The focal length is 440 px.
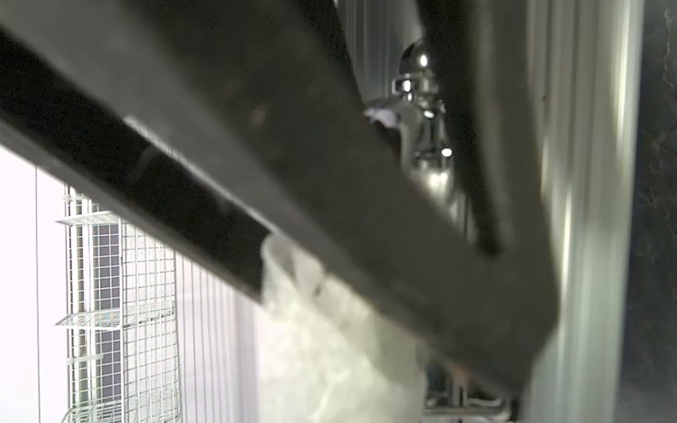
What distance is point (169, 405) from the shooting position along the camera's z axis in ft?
1.95

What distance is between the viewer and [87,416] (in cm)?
59.2

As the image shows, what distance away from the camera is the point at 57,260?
60.7cm

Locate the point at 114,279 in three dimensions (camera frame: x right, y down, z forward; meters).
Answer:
(-0.302, 0.084, 0.611)

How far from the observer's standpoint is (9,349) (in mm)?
594

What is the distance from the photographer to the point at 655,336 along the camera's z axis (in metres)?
0.22

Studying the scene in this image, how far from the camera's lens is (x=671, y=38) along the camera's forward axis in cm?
19.6

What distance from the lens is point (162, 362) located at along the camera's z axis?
0.60 meters

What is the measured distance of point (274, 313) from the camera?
7.8cm

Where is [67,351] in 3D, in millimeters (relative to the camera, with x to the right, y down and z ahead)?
(-351, 168, 591)

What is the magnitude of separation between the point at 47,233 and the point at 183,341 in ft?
0.76

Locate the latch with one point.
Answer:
(473, 403)

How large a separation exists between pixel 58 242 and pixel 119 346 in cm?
15.7
